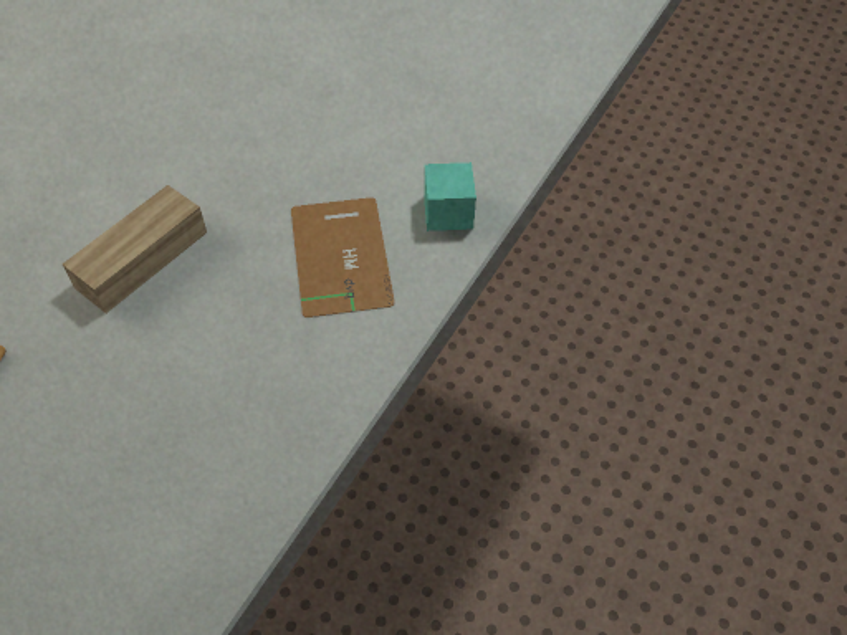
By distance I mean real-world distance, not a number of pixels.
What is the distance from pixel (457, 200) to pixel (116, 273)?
around 200 mm
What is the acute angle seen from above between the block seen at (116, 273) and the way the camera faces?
around 38°
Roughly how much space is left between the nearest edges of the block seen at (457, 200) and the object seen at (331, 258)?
around 28 mm
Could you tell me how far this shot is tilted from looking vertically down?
around 35°
